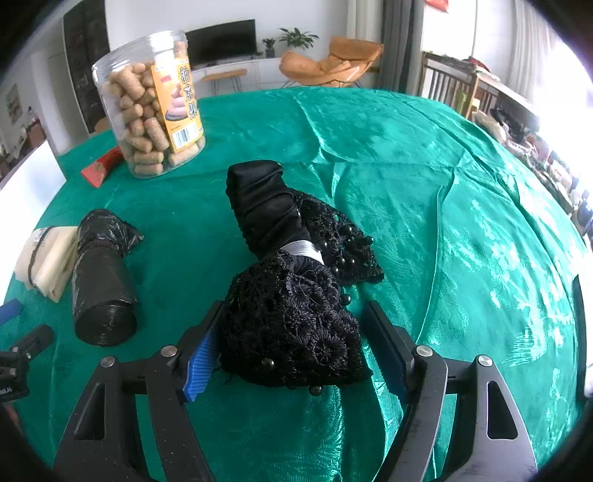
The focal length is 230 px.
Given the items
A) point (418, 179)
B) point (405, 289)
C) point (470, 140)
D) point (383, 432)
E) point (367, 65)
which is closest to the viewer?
point (383, 432)

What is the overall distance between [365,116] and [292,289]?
1.121ft

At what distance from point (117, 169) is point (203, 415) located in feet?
1.10

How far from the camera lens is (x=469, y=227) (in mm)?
164

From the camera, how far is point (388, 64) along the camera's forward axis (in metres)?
1.70

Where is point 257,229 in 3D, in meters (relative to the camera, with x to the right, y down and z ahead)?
(-0.018, -0.009, 0.118)

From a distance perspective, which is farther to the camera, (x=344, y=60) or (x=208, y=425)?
(x=344, y=60)

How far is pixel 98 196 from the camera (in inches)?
8.40

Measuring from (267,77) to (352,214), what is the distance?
108.77 inches

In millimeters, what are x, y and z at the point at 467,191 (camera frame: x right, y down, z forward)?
(195, -62, 196)

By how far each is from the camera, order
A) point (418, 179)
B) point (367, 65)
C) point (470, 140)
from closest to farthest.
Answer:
point (418, 179), point (470, 140), point (367, 65)

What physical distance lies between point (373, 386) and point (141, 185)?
0.28 metres

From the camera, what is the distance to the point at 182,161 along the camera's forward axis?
0.23m

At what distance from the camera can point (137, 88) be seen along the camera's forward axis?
14.3 cm

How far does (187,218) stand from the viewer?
0.576ft

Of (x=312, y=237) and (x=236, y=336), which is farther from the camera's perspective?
(x=312, y=237)

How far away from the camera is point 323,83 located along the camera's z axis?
1433 millimetres

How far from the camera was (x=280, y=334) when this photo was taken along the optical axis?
7.9 centimetres

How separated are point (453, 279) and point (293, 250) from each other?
0.12 metres

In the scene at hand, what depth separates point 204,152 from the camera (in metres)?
0.25

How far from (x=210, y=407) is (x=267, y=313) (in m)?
0.07

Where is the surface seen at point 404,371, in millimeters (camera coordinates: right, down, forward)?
(38, 42, 63)

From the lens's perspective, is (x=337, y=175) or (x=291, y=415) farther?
(x=337, y=175)
